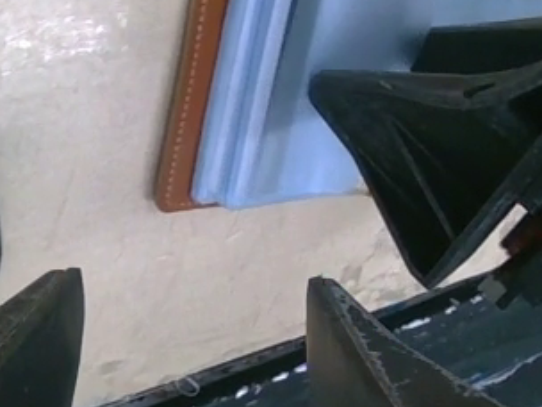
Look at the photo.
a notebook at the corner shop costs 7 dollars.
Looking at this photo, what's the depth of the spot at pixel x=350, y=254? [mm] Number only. 345
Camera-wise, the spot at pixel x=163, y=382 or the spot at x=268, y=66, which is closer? spot at x=268, y=66
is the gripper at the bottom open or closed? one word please open
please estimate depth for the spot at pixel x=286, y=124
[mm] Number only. 271
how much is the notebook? the notebook costs 7 dollars.
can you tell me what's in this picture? a close-up of a worn pale surface with black gripper parts, something light blue in layers, and a brown strip with stitching along it.
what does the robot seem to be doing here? it seems to be handling or moving some folded blue material on a pale surface.
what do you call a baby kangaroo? a joey
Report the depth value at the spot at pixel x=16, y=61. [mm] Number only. 218
